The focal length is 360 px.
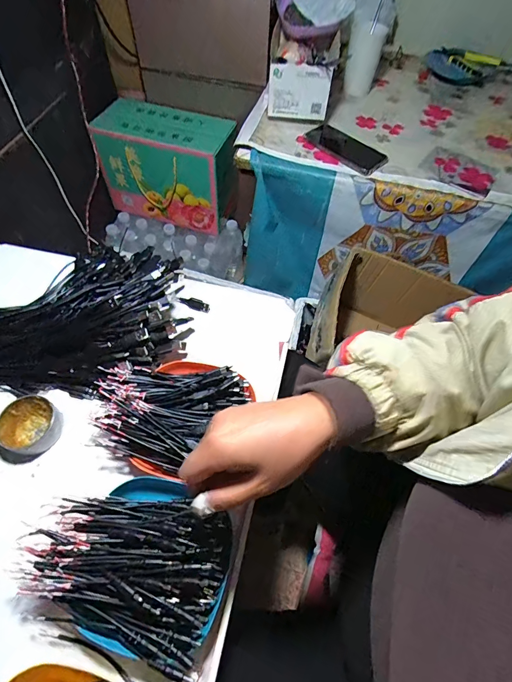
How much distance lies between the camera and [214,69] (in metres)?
0.807

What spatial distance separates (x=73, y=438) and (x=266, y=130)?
0.660 meters

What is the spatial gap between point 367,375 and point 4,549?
0.397m

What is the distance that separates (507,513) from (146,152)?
92.5 centimetres

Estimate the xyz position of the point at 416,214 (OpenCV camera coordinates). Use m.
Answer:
(0.306, -0.243, 0.694)

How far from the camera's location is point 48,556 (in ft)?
1.063

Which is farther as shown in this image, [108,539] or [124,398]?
[124,398]

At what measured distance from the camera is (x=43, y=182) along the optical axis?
75.7cm

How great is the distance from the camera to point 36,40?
67.6 cm

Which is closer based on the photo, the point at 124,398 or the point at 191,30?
the point at 124,398

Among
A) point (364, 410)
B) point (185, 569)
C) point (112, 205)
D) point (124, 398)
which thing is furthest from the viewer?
point (112, 205)

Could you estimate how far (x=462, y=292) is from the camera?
29.22 inches

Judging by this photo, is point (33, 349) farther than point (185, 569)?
Yes

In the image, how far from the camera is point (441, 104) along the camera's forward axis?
0.837 m

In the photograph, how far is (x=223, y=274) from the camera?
1123mm

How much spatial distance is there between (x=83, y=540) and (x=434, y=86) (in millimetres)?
1120

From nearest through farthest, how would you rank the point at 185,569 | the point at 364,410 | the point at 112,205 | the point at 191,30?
the point at 364,410 → the point at 185,569 → the point at 191,30 → the point at 112,205

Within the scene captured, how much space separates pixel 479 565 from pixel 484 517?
0.090ft

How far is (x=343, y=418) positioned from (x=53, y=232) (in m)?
0.776

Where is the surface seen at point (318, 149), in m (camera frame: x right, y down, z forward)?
(0.123, -0.375, 0.711)

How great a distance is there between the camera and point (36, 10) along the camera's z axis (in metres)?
0.653

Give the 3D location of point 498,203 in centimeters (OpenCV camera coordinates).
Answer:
(44.1, -25.1, 66.2)

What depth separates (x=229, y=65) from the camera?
2.591 ft
